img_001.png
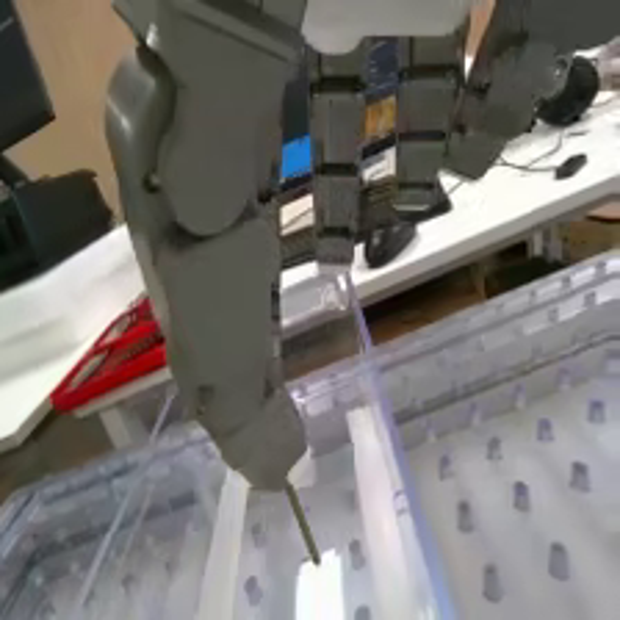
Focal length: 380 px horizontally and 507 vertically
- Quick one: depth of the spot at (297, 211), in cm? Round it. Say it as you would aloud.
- one hundred eleven centimetres
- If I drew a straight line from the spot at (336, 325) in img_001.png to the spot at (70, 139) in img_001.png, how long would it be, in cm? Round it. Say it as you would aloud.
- two hundred ninety-nine centimetres
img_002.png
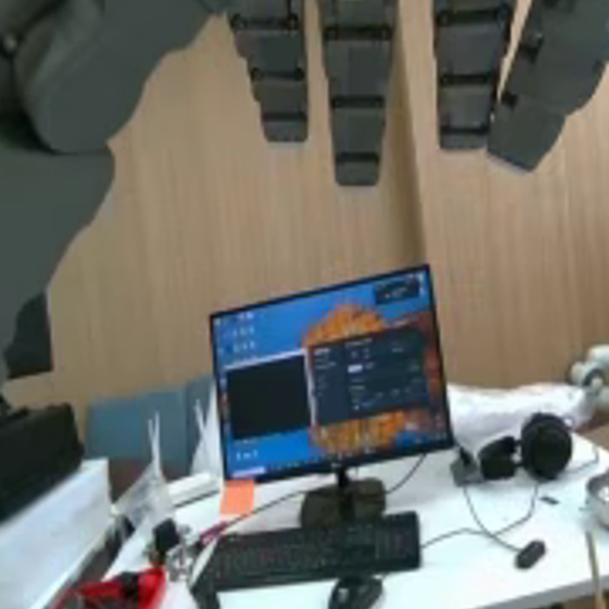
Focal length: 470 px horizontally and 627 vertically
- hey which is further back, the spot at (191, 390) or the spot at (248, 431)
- the spot at (191, 390)
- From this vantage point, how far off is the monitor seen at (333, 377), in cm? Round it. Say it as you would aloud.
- one hundred ten centimetres
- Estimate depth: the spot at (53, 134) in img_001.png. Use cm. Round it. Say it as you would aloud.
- two hundred fifty-six centimetres
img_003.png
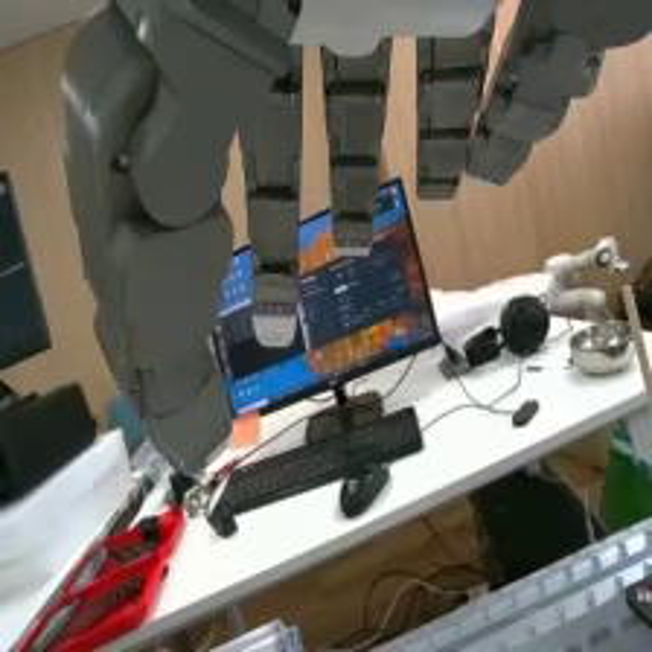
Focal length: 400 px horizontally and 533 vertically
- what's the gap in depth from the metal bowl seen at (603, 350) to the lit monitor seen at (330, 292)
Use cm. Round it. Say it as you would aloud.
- twenty-seven centimetres
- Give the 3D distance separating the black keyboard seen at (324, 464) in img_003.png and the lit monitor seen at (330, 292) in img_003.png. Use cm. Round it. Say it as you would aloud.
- thirty-three centimetres
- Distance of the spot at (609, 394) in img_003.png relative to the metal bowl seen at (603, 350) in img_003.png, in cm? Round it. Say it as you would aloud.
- eight centimetres
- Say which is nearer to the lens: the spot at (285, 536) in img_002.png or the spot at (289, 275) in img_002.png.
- the spot at (285, 536) in img_002.png
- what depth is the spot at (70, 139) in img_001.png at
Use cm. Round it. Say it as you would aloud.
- two hundred fifty-seven centimetres
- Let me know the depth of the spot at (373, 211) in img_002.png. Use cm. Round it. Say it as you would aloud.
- two hundred eighty-eight centimetres
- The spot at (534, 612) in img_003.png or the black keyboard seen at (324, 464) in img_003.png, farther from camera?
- the black keyboard seen at (324, 464) in img_003.png
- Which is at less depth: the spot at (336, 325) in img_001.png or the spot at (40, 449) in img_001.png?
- the spot at (336, 325) in img_001.png
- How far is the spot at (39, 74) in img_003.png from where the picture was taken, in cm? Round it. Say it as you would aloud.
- two hundred fifty-nine centimetres
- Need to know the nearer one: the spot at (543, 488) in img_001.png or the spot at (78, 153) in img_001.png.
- the spot at (543, 488) in img_001.png
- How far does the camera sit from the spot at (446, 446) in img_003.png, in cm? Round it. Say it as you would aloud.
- seventy-three centimetres
